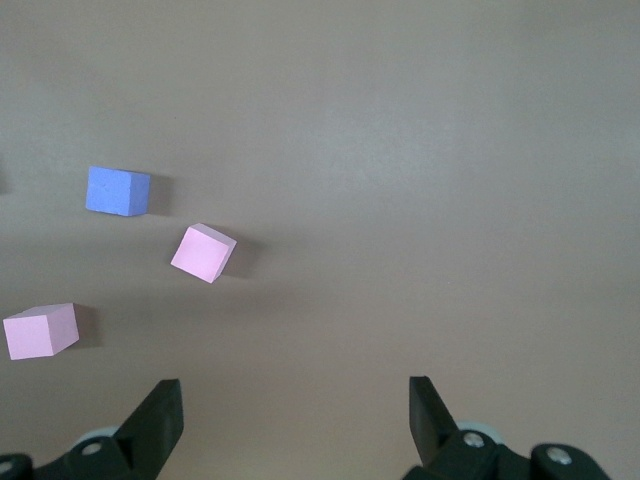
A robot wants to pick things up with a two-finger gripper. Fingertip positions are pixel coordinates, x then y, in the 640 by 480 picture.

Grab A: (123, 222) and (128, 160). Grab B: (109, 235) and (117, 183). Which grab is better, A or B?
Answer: A

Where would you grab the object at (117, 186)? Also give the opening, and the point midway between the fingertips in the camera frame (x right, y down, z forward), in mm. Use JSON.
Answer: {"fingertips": [[118, 222], [120, 158]], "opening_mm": 90, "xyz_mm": [-286, -72, 542]}

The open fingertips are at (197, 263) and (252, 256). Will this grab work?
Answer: No

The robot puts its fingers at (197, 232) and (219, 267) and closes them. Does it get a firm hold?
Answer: No

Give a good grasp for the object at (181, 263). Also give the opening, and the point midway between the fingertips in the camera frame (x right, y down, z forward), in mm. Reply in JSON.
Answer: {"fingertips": [[179, 239], [233, 265]], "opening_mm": 85, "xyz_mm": [-166, 15, 555]}

